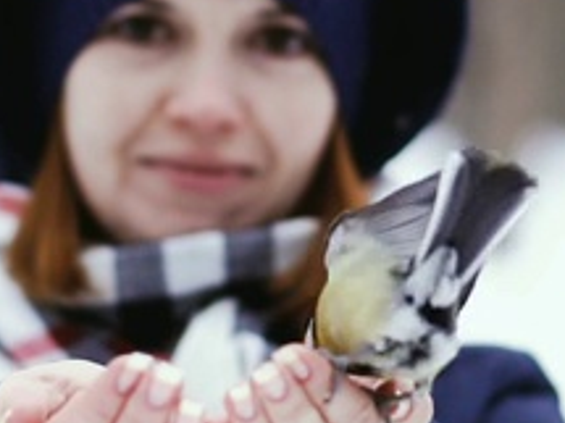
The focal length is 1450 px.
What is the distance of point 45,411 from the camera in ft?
3.55

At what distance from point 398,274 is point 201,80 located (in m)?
0.90

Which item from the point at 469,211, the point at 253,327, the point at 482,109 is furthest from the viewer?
the point at 482,109

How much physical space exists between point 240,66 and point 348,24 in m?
0.20

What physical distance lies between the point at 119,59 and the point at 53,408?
86 centimetres

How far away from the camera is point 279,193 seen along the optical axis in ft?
6.27

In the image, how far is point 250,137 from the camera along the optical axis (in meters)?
1.87

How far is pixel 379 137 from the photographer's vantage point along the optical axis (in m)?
2.19

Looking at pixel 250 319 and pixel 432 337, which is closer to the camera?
pixel 432 337

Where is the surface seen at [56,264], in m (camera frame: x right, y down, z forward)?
(-0.29, 0.07, 1.83)

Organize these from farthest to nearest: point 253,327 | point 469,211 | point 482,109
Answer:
1. point 482,109
2. point 253,327
3. point 469,211

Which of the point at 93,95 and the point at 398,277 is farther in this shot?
the point at 93,95

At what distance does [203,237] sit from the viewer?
5.88 ft

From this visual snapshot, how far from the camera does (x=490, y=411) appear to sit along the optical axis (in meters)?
1.81

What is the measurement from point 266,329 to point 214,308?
0.28ft

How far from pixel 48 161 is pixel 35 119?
167 mm

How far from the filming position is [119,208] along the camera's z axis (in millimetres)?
1910

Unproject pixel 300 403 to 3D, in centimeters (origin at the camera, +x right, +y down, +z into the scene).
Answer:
(1, 13, 102)

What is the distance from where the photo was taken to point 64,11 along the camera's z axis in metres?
1.97

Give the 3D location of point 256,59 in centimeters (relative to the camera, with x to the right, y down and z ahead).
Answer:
(-3, -20, 189)

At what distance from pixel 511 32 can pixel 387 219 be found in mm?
10345

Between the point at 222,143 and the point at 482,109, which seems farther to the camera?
the point at 482,109

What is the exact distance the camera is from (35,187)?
77.2 inches
